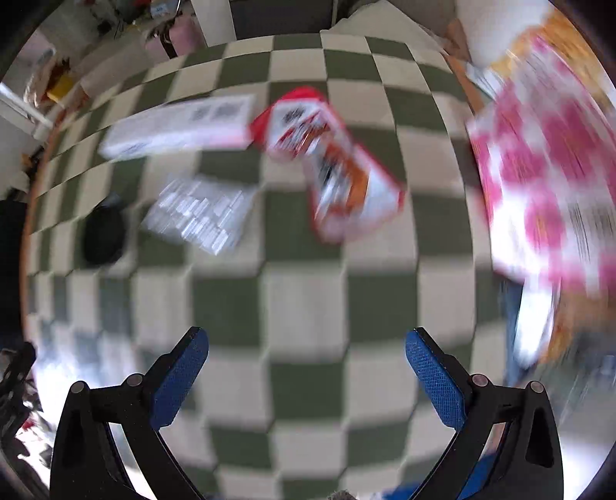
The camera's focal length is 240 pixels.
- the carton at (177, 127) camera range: 0.272 meters.
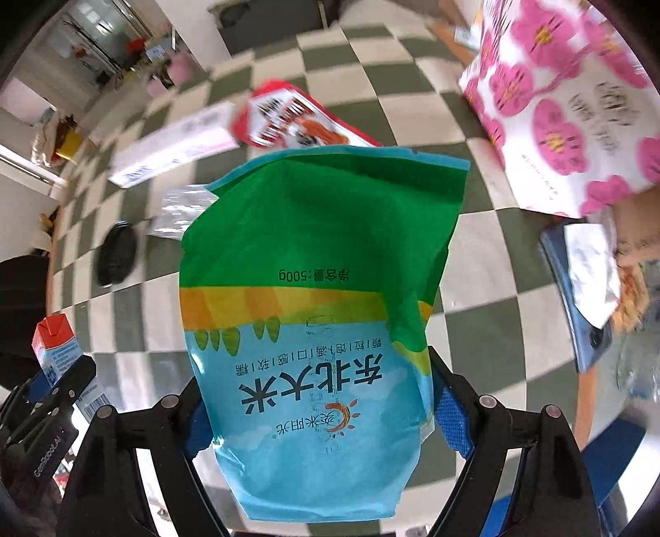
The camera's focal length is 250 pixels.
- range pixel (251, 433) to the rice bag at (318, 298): 0.052 meters.
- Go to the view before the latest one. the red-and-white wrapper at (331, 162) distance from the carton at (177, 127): 0.236 meters.
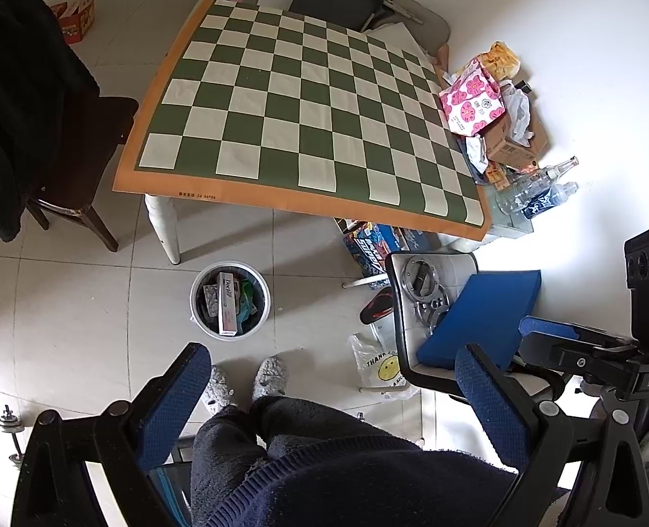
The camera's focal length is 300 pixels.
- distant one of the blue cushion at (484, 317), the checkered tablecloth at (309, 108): The blue cushion.
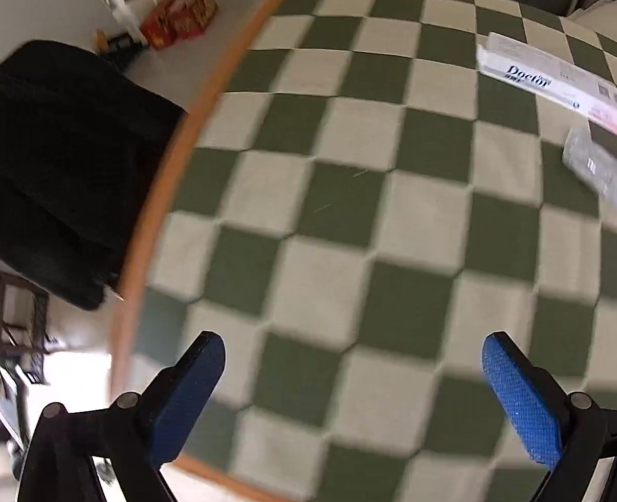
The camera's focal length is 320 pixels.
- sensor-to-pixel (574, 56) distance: 0.263 meters.
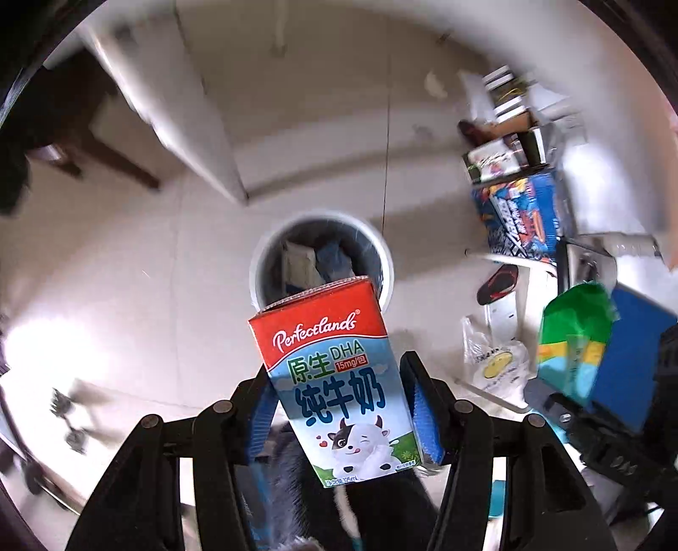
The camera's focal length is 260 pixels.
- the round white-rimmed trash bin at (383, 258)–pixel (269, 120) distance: 0.537 meters.
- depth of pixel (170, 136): 0.184 meters.
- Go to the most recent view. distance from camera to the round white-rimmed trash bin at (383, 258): 0.448 meters.
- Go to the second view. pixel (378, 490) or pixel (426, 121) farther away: Pixel (426, 121).
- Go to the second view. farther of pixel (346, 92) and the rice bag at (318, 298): Pixel (346, 92).
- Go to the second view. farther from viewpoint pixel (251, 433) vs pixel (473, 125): Pixel (473, 125).
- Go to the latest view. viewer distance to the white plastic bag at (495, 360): 0.767 meters.
